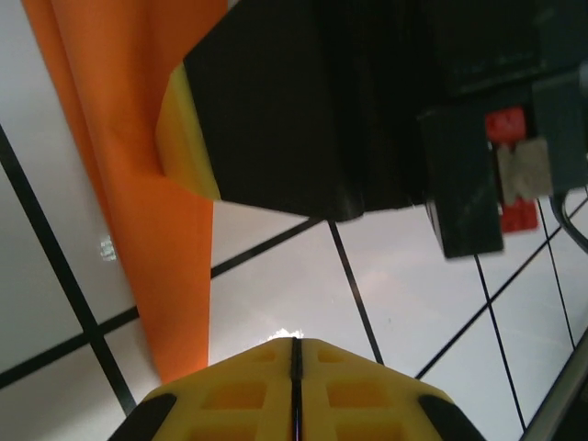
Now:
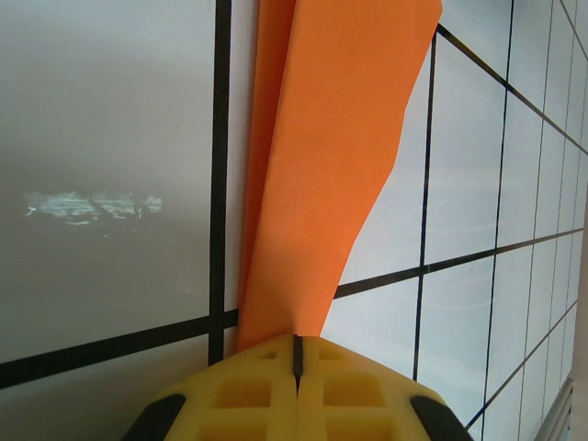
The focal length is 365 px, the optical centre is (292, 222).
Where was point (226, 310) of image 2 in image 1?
[99, 323]
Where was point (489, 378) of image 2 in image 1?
[487, 274]
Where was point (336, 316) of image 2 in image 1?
[226, 289]
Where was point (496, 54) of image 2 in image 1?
out of view
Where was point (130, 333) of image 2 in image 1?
[17, 364]
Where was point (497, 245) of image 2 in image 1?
hidden
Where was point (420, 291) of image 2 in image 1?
[335, 232]
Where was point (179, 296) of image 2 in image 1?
[49, 327]
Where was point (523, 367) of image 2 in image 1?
[547, 247]
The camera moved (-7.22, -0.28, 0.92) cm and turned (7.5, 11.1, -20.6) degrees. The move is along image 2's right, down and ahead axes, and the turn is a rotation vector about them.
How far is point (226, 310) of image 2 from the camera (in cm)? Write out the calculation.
In image 1: (99, 323)
Lens distortion: small
Without the rotation = (99, 323) rotated by (-7.5, -11.1, 20.6) degrees = (-50, 291)
Disparity in x = -50 - 226 = -276 px
Pixels from centre = -50 - 292 = -342 px
Depth = (focal length * move right - pixels from centre * move ahead) / disparity = (365 * (-7.22) - (-342) * 0.92) / (-276) = (-2635.3 - (-314.64)) / (-276) = -2320.66 / (-276) = 8.4 cm
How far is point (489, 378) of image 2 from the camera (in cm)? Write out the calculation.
In image 1: (487, 274)
Lens distortion: small
Without the rotation = (487, 274) rotated by (-7.5, -11.1, 20.6) degrees = (373, 369)
Disparity in x = 373 - 489 = -116 px
Pixels from centre = 373 - 292 = 81 px
Depth = (focal length * move right - pixels from centre * move ahead) / disparity = (365 * (-7.22) - 81 * 0.92) / (-116) = (-2635.3 - 74.52) / (-116) = -2709.82 / (-116) = 23.4 cm
